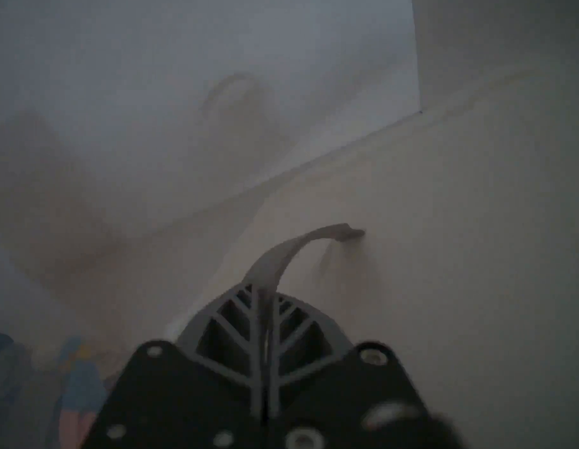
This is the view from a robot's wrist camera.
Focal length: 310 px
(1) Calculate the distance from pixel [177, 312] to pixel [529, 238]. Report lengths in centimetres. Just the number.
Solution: 42.0
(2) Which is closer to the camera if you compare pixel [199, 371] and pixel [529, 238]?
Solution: pixel [199, 371]
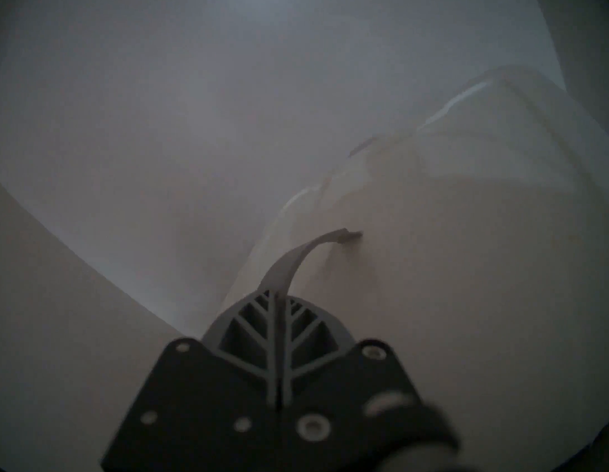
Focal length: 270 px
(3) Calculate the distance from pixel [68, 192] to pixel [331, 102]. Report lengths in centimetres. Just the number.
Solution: 52.4
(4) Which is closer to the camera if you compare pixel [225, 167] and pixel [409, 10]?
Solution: pixel [409, 10]
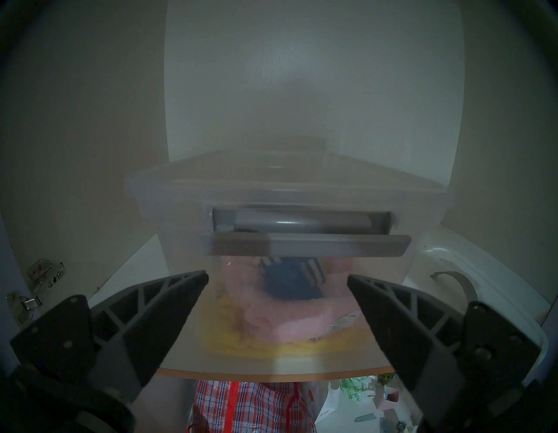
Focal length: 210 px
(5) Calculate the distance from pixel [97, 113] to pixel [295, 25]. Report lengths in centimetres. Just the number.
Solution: 55.0
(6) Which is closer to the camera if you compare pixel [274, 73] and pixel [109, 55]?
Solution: pixel [109, 55]
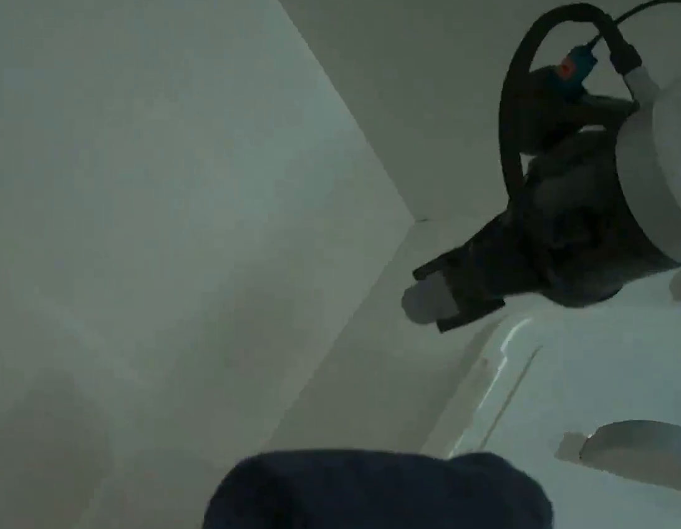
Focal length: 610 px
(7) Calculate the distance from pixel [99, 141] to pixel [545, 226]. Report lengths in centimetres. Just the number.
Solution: 42.4
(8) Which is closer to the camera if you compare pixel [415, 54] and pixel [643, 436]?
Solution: pixel [643, 436]
